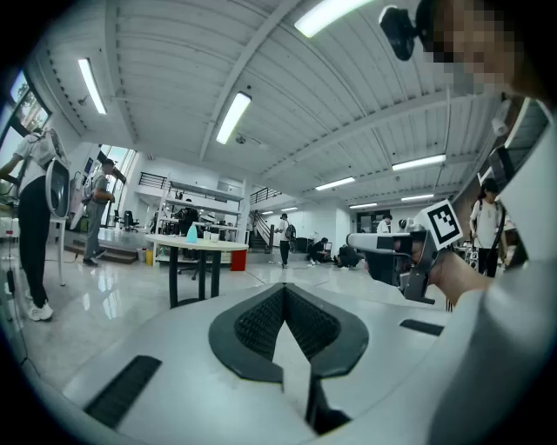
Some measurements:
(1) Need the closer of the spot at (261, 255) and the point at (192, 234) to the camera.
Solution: the point at (192, 234)
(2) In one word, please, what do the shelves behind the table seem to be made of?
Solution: Metal
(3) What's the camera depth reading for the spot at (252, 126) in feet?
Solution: 7.2 feet
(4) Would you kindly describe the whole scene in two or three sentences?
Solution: This is a wide, distorted view of a spacious room with a white ceiling, long bright lights and a shiny pale floor. A gripper with dark jaws is in the foreground, and a table with dark legs stands beyond it. Several people are standing around the room, and on the right there is a hand-held device with a black-and-white square marker.
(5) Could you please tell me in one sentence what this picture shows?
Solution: It shows a fisheye view of a large, bright indoor workspace with several people in it, seen from behind a gripper with dark jaws.
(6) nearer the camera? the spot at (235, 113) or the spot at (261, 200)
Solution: the spot at (235, 113)
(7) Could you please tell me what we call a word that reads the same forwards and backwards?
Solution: A palindrome
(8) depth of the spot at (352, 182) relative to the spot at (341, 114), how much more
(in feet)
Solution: 7.0 feet
